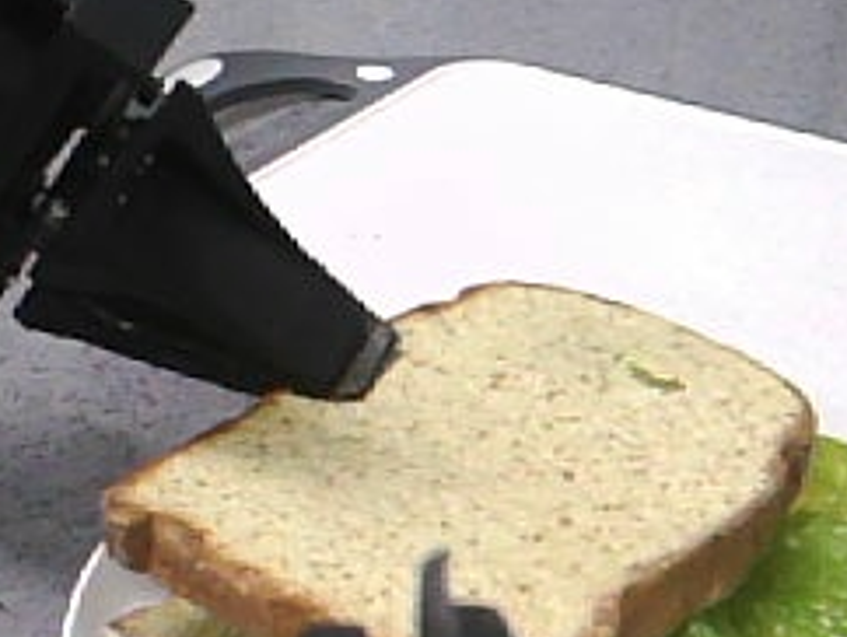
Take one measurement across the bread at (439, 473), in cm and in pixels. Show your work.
Actual span: about 12.1 cm
Edges: (236, 418), (753, 559)
Apparent span = sqrt((753 - 236)^2 + (559 - 418)^2) = 536 px
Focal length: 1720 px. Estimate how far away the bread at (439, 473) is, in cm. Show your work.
Depth = focal length * actual span / apparent span = 1720 * 12.1 / 536 = 38.8 cm
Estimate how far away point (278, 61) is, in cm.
70.6
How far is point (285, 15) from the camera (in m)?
0.796
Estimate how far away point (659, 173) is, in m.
0.636
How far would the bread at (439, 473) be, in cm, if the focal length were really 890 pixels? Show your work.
Depth = focal length * actual span / apparent span = 890 * 12.1 / 536 = 20.1 cm
